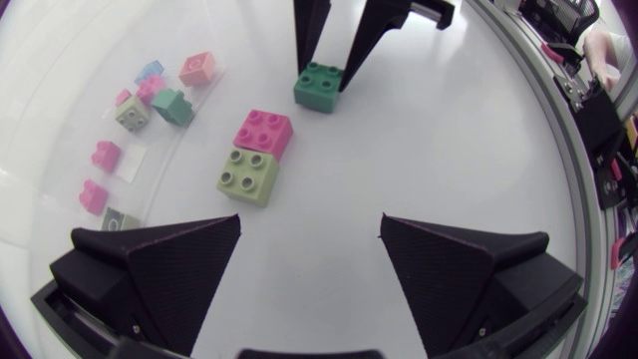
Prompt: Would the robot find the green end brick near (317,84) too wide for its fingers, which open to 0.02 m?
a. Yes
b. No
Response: a

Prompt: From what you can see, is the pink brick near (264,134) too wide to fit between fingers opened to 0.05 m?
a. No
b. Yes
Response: a

